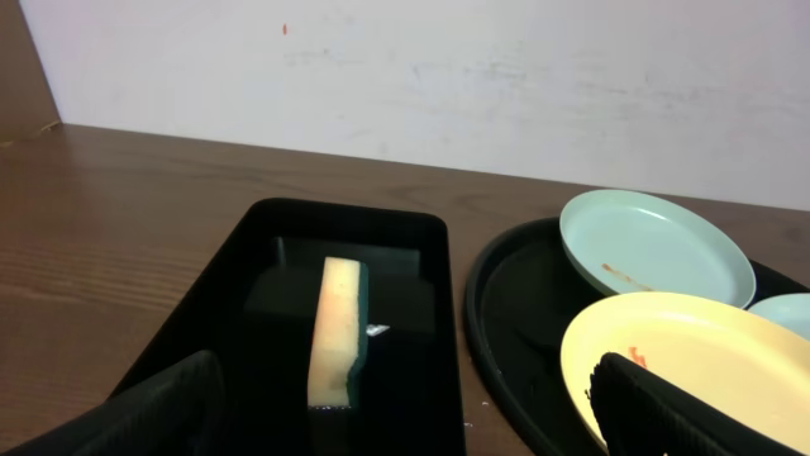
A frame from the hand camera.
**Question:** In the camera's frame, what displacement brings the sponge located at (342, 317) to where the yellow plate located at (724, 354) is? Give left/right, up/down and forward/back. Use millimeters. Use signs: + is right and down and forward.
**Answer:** [+276, +38, +46]

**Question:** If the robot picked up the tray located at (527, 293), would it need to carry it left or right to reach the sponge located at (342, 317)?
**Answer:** left

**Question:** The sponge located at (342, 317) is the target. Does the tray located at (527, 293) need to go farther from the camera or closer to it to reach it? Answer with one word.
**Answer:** closer

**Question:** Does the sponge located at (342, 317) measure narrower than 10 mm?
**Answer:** no

